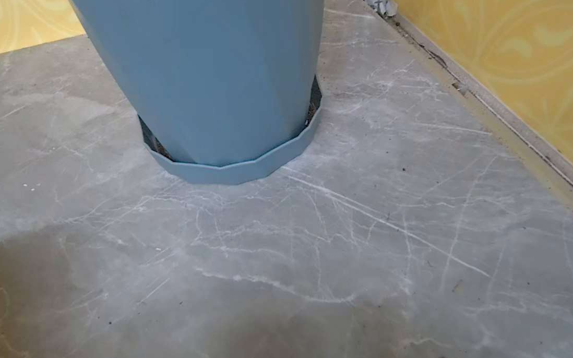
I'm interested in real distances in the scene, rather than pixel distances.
the spot at pixel (x=183, y=105) to the spot at pixel (x=240, y=130) dist	4 centimeters
the spot at pixel (x=163, y=278) to the spot at pixel (x=375, y=188) dist	14 centimeters
the spot at pixel (x=44, y=195) to the spot at pixel (x=51, y=323) dist	9 centimeters
deeper of the spot at pixel (x=240, y=130) and the spot at pixel (x=375, y=188)	the spot at pixel (x=375, y=188)
the spot at pixel (x=51, y=323) z distance from camera	18 centimeters
